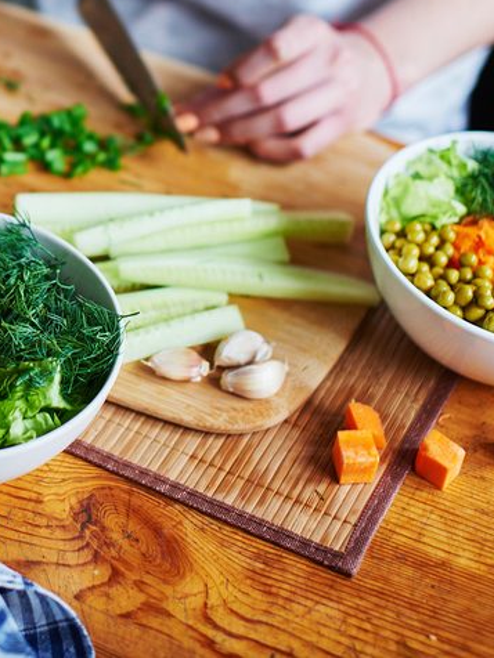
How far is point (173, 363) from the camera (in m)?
0.70
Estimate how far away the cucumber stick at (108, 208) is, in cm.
78.5
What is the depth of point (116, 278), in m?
0.74
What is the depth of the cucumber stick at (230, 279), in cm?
74.3
